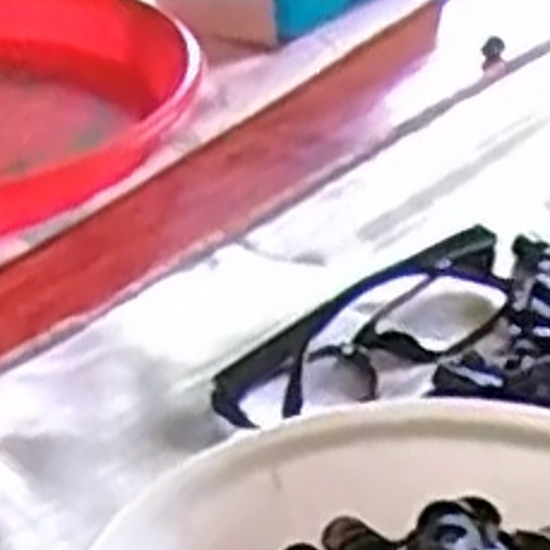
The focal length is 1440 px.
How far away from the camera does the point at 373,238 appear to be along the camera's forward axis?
584mm

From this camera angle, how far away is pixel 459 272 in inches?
21.67

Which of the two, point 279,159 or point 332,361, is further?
point 279,159

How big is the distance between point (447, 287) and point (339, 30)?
0.870 ft

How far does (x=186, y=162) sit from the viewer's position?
25.91 inches

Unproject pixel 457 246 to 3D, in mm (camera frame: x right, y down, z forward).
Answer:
(70, -11, 554)

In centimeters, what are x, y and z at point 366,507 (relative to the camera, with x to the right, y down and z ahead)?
(2.5, 6.4, 39.2)

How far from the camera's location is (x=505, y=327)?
0.527 m

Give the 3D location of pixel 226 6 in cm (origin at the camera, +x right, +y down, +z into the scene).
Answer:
(-2.5, -13.9, 75.6)

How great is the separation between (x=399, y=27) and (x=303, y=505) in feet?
1.514

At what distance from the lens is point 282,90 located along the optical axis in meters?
0.730

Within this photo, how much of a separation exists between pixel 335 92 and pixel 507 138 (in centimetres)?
10.9

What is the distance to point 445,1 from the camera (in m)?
0.826

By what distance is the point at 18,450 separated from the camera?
46.2cm

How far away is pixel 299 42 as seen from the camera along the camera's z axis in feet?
2.487

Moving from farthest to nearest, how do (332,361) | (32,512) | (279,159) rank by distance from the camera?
1. (279,159)
2. (332,361)
3. (32,512)

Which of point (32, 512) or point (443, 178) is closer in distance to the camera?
point (32, 512)

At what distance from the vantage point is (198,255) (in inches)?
23.12

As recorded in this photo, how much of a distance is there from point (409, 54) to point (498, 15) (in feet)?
0.220

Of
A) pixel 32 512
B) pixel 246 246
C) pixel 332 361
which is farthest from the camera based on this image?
pixel 246 246

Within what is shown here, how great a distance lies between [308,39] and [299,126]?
0.080 metres

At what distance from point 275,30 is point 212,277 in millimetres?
223

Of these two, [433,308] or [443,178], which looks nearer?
[433,308]
